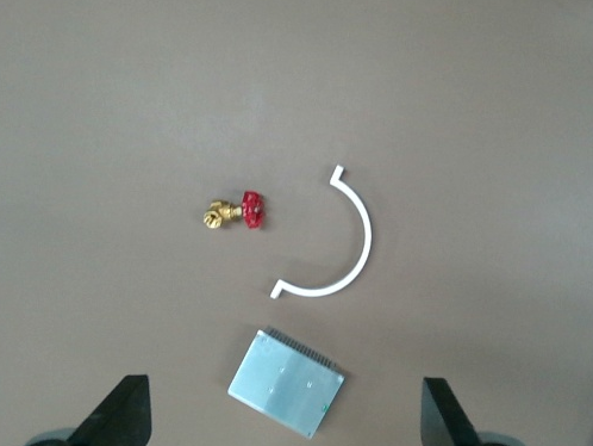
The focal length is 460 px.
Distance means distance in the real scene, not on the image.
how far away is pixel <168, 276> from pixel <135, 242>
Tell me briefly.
Close to 2.7 in.
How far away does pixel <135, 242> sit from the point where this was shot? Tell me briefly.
Around 26.8 in.
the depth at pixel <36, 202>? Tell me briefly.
27.5 in from the camera.
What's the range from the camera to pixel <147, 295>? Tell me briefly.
26.8 in or so.
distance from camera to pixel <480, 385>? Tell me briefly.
Looks like 24.2 in.
